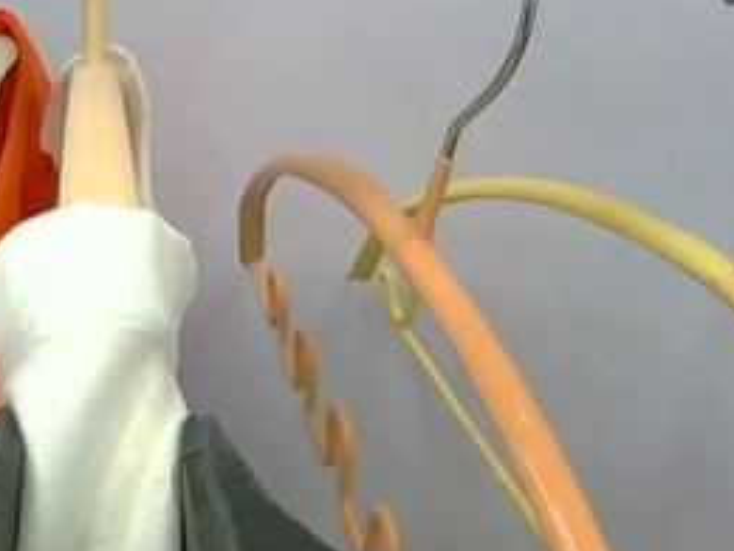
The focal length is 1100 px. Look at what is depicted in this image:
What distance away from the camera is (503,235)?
48.7 cm

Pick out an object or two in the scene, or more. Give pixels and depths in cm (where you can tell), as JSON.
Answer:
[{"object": "peach hanger", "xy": [475, 365]}, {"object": "white t-shirt", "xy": [80, 337], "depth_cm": 14.2}, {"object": "cream hanger", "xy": [94, 125]}]

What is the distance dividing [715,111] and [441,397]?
17.2 cm

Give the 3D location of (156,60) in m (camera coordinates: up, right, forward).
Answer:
(0.099, -0.097, 0.501)

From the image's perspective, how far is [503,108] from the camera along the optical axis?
0.468m

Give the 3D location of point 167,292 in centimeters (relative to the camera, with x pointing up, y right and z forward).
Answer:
(-0.2, -2.9, 15.5)

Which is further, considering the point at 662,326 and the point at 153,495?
the point at 662,326

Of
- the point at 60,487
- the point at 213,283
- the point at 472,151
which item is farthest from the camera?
the point at 213,283

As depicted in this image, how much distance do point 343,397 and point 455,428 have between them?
56 millimetres

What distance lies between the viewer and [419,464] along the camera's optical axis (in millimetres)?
545

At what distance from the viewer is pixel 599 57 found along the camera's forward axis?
451 millimetres

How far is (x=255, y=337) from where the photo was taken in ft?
1.790

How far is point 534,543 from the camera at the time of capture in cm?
54.4

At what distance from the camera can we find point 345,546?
58.0 cm

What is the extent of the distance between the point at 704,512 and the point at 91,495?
1.406 feet

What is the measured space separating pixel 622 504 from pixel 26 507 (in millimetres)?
430

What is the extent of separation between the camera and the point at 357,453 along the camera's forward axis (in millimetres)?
555

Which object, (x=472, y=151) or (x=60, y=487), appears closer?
(x=60, y=487)
